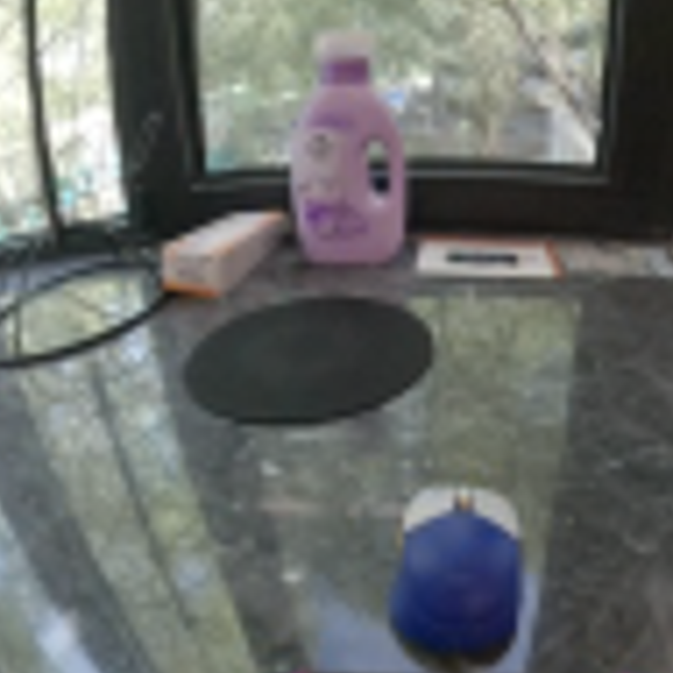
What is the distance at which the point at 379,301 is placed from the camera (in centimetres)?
61.9

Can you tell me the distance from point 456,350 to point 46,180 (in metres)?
0.50

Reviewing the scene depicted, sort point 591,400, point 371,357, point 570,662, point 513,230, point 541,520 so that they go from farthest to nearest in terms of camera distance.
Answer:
1. point 513,230
2. point 371,357
3. point 591,400
4. point 541,520
5. point 570,662

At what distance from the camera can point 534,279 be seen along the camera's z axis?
2.105 ft

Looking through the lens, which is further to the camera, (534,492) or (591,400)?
(591,400)

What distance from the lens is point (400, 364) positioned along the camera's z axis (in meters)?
0.50

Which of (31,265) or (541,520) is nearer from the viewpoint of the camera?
(541,520)

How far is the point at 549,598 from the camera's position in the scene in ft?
0.92

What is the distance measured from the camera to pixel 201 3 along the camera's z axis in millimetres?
754

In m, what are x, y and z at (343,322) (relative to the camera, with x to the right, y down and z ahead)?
(0.006, -0.014, 0.580)

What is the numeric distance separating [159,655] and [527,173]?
67.7 cm

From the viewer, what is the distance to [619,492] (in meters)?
0.34

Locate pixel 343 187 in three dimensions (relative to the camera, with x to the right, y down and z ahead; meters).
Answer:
(0.003, -0.164, 0.669)

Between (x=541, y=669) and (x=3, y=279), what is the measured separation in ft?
3.09

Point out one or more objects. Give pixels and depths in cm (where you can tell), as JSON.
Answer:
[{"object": "pink-capped bottle", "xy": [350, 159], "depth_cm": 65.6}, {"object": "blue mouse", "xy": [456, 570], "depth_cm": 26.2}, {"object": "cable", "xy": [109, 343]}, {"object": "round glass table", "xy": [95, 556]}]

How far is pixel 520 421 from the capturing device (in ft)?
1.38

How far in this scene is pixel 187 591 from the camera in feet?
1.03

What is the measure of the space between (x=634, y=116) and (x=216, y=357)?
0.56 metres
